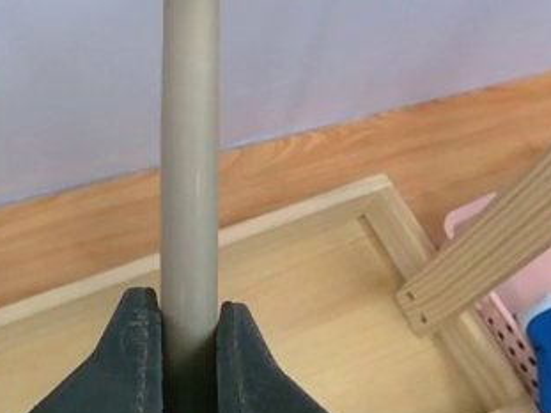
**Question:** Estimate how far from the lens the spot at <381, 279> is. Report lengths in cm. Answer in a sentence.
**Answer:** It's about 69.5 centimeters away.

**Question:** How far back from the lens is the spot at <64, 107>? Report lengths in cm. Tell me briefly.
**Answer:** 58.0 centimeters from the camera.

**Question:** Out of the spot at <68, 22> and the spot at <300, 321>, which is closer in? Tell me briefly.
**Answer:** Closer: the spot at <68, 22>

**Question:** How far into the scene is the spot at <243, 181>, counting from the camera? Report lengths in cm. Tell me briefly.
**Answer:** About 72.3 centimeters from the camera.

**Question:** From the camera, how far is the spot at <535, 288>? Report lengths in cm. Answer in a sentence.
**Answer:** The spot at <535, 288> sits about 72.8 centimeters away.

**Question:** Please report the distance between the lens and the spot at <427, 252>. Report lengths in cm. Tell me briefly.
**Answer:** Roughly 66.3 centimeters from the viewpoint.

